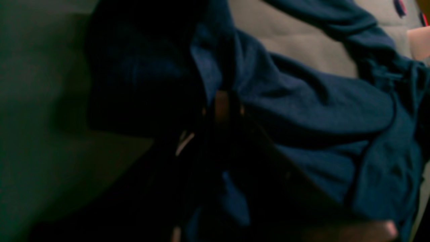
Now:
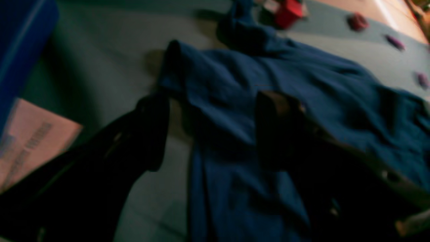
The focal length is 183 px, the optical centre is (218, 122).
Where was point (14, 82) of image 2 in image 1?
out of view
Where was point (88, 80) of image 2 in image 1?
out of view
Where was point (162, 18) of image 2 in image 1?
out of view
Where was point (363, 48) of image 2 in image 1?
out of view
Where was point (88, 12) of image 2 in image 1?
out of view
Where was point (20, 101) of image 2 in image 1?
out of view
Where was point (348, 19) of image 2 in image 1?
out of view
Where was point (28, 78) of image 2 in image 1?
out of view
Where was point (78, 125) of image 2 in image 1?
out of view
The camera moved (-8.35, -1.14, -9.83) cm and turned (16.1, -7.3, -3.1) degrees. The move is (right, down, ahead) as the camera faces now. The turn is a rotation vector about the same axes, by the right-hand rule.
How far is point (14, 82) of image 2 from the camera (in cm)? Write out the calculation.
Same point in image 1: out of view, so can't triangulate
Depth ≈ 12.4 cm
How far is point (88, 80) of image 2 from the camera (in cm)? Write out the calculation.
Same point in image 1: out of view, so can't triangulate
Depth ≈ 15.3 cm
